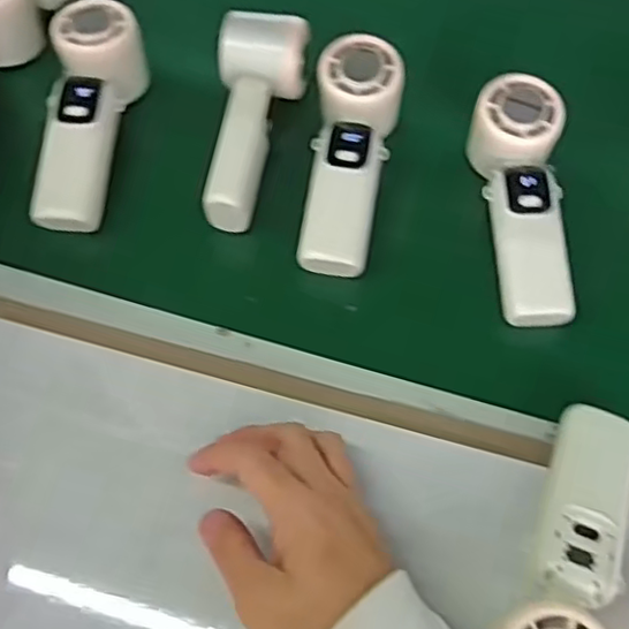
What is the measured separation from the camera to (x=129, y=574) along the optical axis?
1.286 ft

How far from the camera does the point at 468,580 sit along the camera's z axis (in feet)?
1.228

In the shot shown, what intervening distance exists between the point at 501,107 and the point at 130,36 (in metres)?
0.261

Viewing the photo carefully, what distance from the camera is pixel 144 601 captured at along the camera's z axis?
15.26 inches

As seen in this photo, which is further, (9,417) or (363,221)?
(363,221)

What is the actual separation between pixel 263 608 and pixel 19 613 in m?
0.145

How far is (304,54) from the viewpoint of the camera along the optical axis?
0.517m

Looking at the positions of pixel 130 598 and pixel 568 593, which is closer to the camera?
pixel 568 593

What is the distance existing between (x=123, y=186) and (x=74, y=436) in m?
0.179

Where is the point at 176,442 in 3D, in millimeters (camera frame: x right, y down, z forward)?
(-80, 75, 421)

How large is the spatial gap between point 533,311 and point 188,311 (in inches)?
8.74

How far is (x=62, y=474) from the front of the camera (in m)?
0.408

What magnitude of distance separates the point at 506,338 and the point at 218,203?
0.203 meters

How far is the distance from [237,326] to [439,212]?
0.165 meters

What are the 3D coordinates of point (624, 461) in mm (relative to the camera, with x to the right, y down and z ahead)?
(169, 80, 382)

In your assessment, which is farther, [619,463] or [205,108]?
[205,108]

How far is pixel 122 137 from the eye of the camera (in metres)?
0.504

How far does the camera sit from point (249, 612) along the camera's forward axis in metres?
0.322

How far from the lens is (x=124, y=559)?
15.54 inches

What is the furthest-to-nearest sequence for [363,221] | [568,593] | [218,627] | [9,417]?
[363,221], [9,417], [218,627], [568,593]

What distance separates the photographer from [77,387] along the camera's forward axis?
432 mm

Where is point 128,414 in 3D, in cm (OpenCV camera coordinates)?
(-10.9, 5.9, 42.7)

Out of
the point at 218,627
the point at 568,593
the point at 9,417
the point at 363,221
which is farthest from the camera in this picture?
the point at 363,221
